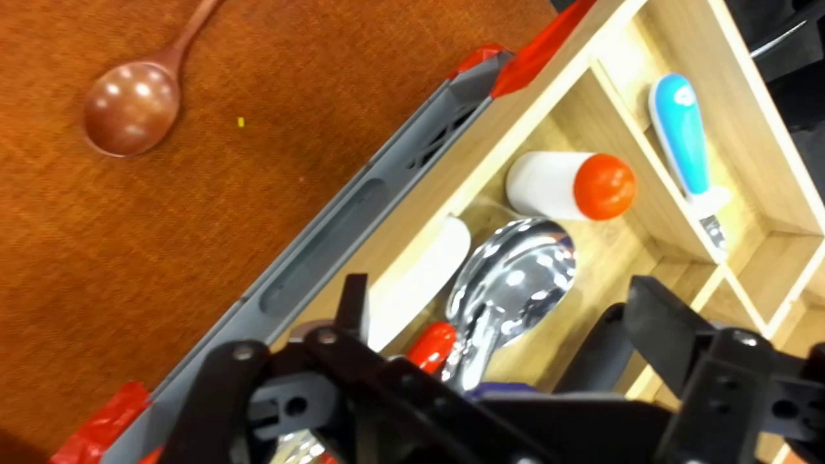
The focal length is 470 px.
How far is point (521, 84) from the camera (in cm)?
23.2
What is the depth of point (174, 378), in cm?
30.6
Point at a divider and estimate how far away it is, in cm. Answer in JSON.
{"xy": [655, 194], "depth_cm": 25.6}
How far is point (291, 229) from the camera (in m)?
0.33
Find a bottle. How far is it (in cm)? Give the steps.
Position in the image: (544, 185)
Edges: (505, 184), (636, 188)
Size in pixels = sqrt((636 - 505)**2 + (188 - 184)**2) = 131 px
Real size ~ 6.4 cm
Distance = focal length * real size / size in pixels = 470 * 6.4 / 131 = 23.0 cm
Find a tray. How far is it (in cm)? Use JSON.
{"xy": [461, 167], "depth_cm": 21.0}
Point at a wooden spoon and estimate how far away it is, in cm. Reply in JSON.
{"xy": [136, 104], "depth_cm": 27.3}
